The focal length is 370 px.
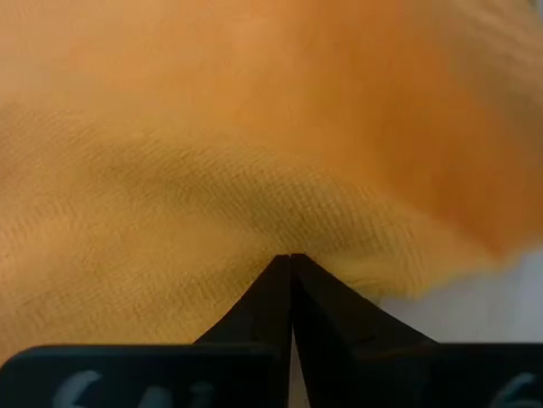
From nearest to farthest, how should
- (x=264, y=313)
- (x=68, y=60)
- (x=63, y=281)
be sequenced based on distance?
1. (x=264, y=313)
2. (x=63, y=281)
3. (x=68, y=60)

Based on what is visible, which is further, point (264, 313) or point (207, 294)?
point (207, 294)

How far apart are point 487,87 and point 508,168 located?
0.112ft

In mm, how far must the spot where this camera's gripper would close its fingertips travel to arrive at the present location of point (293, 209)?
20

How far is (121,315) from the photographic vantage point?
0.105m

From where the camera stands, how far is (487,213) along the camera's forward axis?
0.133 m

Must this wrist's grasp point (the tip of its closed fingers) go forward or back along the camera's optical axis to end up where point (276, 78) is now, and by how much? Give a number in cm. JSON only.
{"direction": "forward", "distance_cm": 2.8}

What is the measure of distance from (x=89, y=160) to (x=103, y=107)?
1.9 cm

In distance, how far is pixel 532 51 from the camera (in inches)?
6.06

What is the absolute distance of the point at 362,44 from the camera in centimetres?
14.6

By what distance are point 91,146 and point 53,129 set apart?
14 mm

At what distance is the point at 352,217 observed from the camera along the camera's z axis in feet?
0.380

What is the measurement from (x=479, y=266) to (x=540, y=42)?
100 millimetres

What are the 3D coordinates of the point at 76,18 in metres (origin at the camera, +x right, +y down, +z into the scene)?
(-0.072, -0.068, 0.130)

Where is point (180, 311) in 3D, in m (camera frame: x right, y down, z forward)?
(-0.028, 0.032, 0.109)

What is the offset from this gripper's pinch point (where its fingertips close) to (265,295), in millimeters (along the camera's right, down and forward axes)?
(-6, -1, -33)

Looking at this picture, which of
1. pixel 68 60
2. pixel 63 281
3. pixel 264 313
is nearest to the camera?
pixel 264 313

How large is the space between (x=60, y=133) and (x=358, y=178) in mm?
99

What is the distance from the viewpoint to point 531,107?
14.7 centimetres

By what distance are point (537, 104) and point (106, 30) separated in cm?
16.8

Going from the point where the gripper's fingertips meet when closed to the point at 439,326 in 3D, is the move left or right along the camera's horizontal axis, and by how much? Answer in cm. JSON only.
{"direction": "right", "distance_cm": 5.0}

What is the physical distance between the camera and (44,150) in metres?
0.115

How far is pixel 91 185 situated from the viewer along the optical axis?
116mm

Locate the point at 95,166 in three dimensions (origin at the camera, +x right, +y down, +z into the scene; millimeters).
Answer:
(-57, -12, 116)

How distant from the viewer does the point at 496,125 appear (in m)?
0.143

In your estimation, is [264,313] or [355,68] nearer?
[264,313]

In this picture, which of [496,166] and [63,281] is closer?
[63,281]
